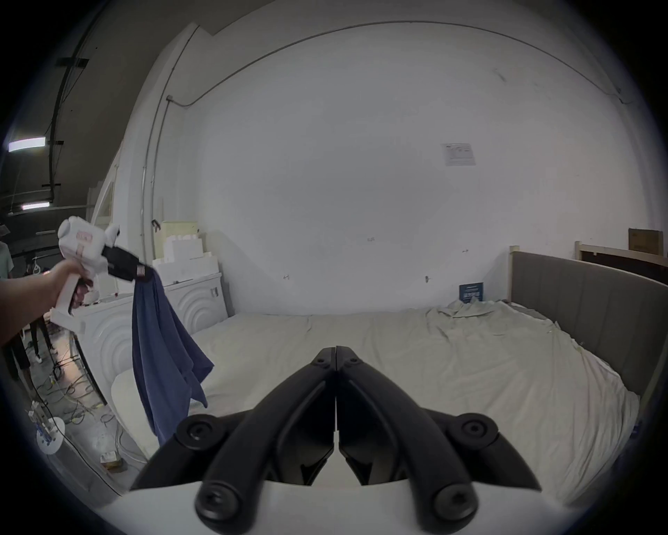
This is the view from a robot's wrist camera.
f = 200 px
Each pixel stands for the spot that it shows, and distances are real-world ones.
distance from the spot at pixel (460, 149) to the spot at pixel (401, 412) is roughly 1.490 metres
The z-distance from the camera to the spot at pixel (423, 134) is 1.036 metres.
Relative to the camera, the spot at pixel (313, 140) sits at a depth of 1.247 metres.
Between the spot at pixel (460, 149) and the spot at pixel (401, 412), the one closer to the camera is the spot at pixel (401, 412).
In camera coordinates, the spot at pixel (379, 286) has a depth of 1.258 metres.
